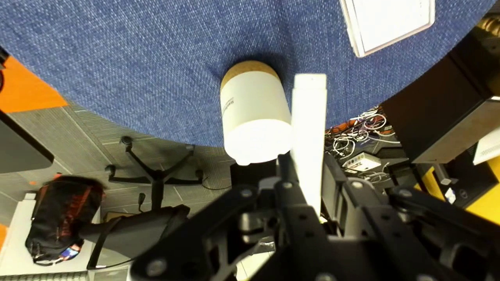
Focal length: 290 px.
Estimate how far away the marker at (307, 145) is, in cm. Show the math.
Physical size ≈ 1.6 cm
Opposite edges: (292, 145), (323, 146)
Size in pixels = √((323 − 292)² + (146 − 145)²) = 31 px
Distance from the camera = focal length × physical size / size in pixels = 290 × 1.6 / 31 = 15.0 cm
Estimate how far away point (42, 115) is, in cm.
141.7
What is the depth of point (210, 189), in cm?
232.2
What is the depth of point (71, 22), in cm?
30.9
